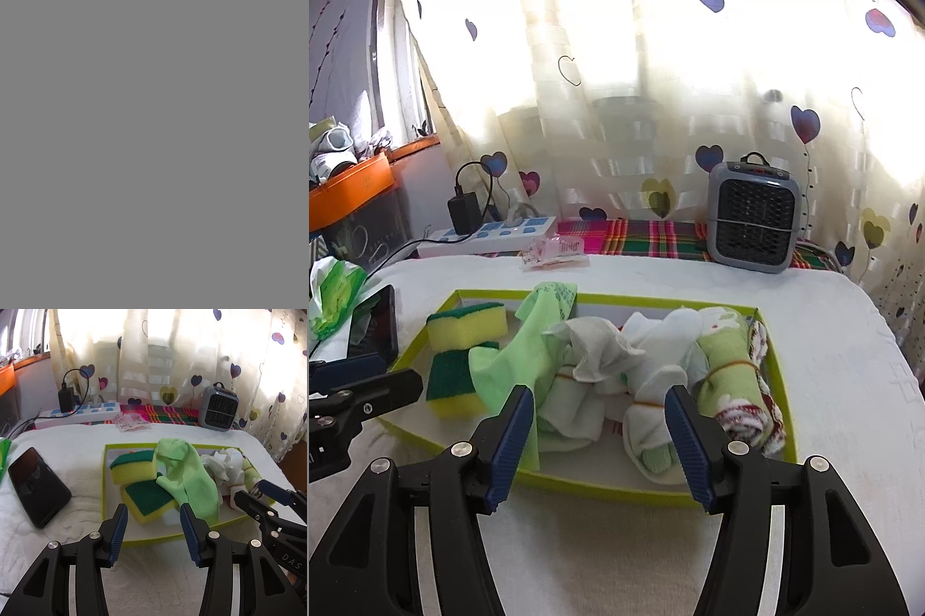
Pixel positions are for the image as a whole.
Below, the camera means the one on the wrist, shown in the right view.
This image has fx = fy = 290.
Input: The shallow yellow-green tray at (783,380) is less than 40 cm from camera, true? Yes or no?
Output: Yes.
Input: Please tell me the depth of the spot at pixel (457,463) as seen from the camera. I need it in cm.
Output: 6
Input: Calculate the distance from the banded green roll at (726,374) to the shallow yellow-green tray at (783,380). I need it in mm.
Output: 45
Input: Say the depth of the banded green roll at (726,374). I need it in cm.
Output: 16
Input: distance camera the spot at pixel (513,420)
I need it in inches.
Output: 4
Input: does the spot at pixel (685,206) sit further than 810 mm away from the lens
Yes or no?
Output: No.
